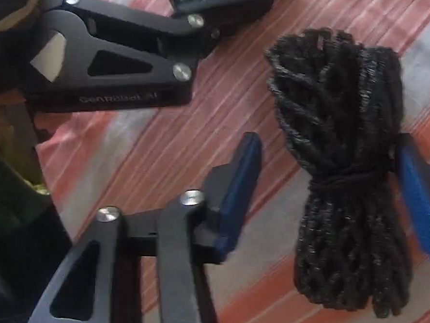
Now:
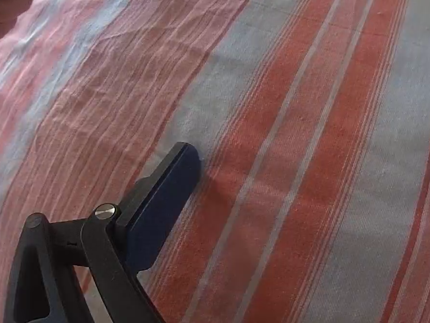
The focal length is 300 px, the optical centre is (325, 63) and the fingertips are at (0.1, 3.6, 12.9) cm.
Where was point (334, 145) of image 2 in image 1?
out of view
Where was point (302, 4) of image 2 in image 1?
out of view
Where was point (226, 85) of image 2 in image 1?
[425, 79]
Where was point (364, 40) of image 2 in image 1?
out of view
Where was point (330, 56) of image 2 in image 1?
out of view
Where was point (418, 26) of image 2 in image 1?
out of view
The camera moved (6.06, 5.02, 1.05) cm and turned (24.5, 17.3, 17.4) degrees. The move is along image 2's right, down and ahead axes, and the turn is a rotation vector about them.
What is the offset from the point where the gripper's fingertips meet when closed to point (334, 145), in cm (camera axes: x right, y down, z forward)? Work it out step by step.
Same point in image 1: out of view, so can't triangulate
Depth by eye ≈ 11.3 cm
Right of the camera = (x - centre x) · depth / focal length = (334 - 325) · 11.3 / 300 = 0.3 cm
Down from the camera = (y - centre y) · depth / focal length = (145 - 63) · 11.3 / 300 = 3.1 cm
From the fingertips = (right, down, depth) - fingertips = (0.3, 3.1, 11.3) - (0.1, 3.6, 12.9) = (0.2, -0.5, -1.6) cm
Would closing now pinch that exact spot? yes
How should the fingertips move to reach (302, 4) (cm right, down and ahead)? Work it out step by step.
Same point in image 1: out of view, so can't triangulate
Depth by eye ≈ 15.9 cm
Right of the camera = (x - centre x) · depth / focal length = (302 - 325) · 15.9 / 300 = -1.2 cm
Down from the camera = (y - centre y) · depth / focal length = (4 - 63) · 15.9 / 300 = -3.1 cm
From the fingertips = (right, down, depth) - fingertips = (-1.2, -3.1, 15.9) - (0.1, 3.6, 12.9) = (-1.3, -6.7, 3.0) cm
Would closing now pinch that exact spot? no
